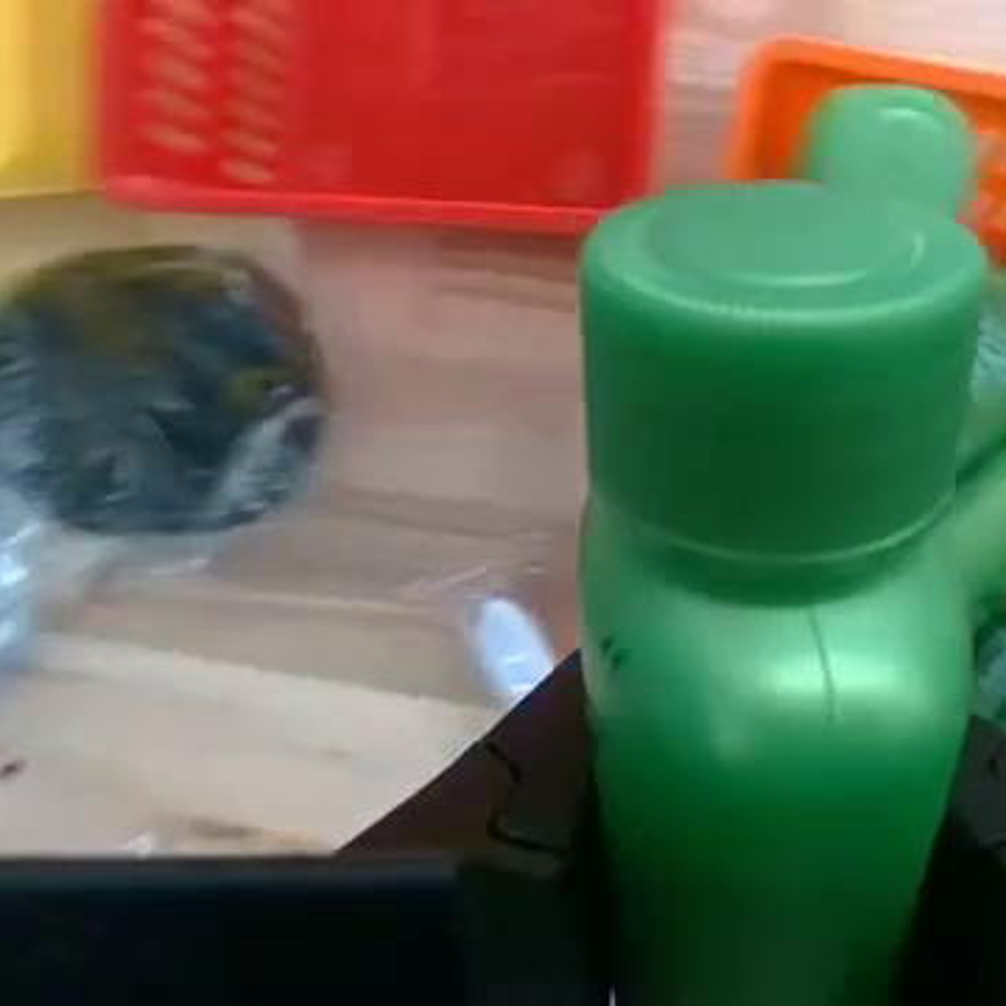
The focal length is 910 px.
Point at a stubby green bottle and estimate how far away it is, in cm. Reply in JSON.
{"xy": [778, 292], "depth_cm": 5.0}
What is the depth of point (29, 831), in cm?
25.1
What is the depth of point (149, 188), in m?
0.181
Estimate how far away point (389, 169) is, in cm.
23.0
